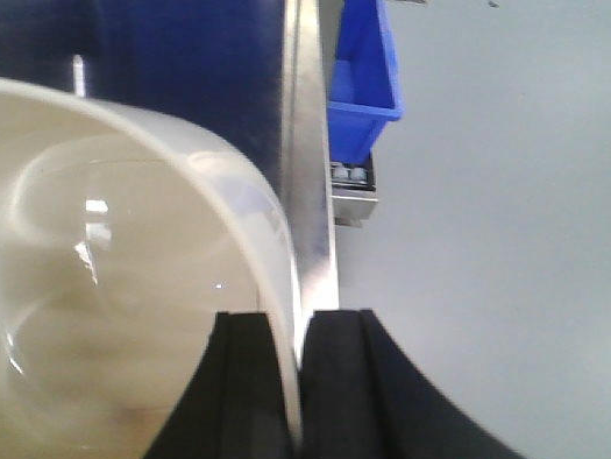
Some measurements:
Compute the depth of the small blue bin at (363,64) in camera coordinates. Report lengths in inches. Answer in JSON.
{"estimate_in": 47.7}
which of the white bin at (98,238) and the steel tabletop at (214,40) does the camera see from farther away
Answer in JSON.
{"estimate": "steel tabletop"}
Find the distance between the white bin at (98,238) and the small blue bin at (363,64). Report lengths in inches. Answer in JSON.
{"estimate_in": 43.7}
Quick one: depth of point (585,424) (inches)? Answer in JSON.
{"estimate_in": 44.3}
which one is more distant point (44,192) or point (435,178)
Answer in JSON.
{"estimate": "point (435,178)"}
